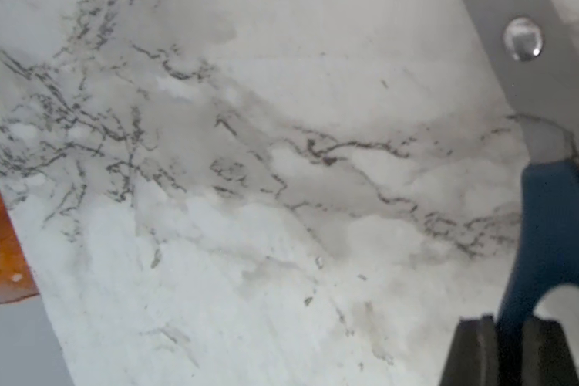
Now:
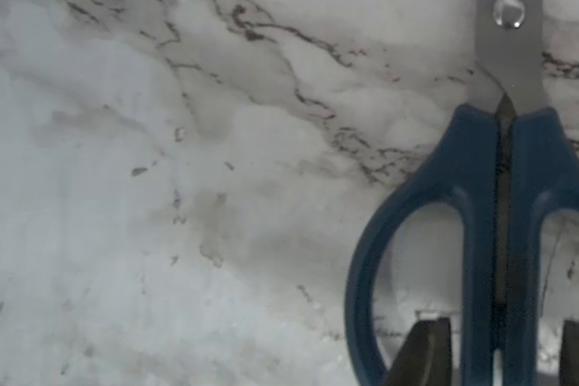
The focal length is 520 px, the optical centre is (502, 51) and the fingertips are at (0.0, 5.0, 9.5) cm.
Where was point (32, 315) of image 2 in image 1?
out of view
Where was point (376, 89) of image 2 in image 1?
[438, 169]
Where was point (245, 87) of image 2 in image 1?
[343, 207]
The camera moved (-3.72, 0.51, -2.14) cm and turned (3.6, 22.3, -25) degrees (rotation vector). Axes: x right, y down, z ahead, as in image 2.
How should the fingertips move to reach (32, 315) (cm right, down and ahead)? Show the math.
Same point in image 1: out of view, so can't triangulate
Depth ~ 13.1 cm
Right of the camera ~ -11.9 cm
Down from the camera ~ 6.2 cm
From the fingertips = (right, down, depth) - fingertips = (-11.9, 6.2, 13.1) - (0.0, 5.0, 9.5) = (-11.9, 1.2, 3.6) cm
If I closed now, would that point be between the fingertips? no
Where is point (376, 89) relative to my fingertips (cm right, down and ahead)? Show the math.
Same point in image 1: (438, 169)
Lens distortion: small
With the camera's turn undone = (438, 169) rotated by (-3.6, -22.3, 25) degrees = (150, 131)
Shift in x = 150 - 376 = -226 px
Pixels from centre = 150 - 502 = -352 px
Depth = (focal length * move right - pixels from centre * move ahead) / shift = (520 * (-3.72) - (-352) * (-2.14)) / (-226) = (-1934.4 - 753.28) / (-226) = -2687.68 / (-226) = 11.9 cm
Right of the camera = (x - centre x) * depth / focal length = (376 - 502) * 11.9 / 520 = -2.9 cm
Down from the camera = (y - centre y) * depth / focal length = (89 - 51) * 11.9 / 520 = 0.9 cm
From the fingertips = (right, down, depth) - fingertips = (-2.9, 0.9, 11.9) - (0.0, 5.0, 9.5) = (-2.9, -4.1, 2.4) cm
If I closed now, would that point be between the fingertips? no
